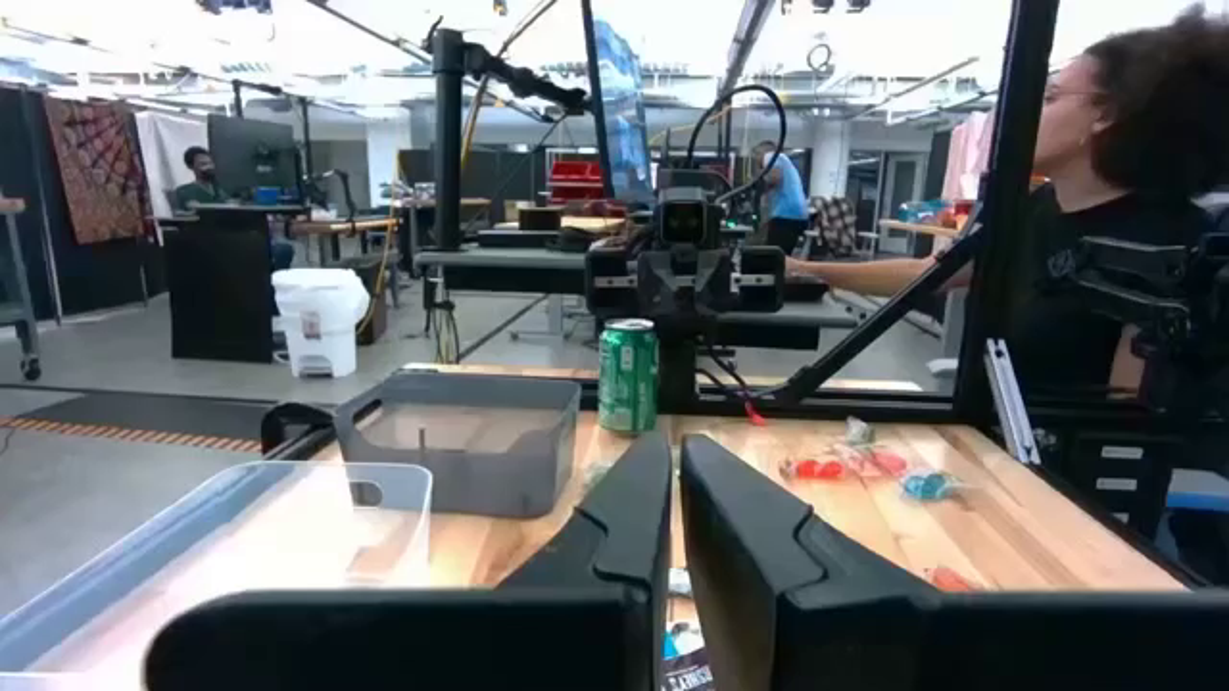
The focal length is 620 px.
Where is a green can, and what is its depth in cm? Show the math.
Location: (628, 338)
Opposite edges: (599, 375), (656, 376)
Size in pixels = sqrt((656 - 599)^2 + (376 - 375)^2) = 57 px
True size: about 6.2 cm
Depth = focal length * true size / size in pixels = 620 * 6.2 / 57 = 67.4 cm
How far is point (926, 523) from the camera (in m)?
0.514
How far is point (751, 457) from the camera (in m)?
0.639
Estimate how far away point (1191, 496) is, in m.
0.758
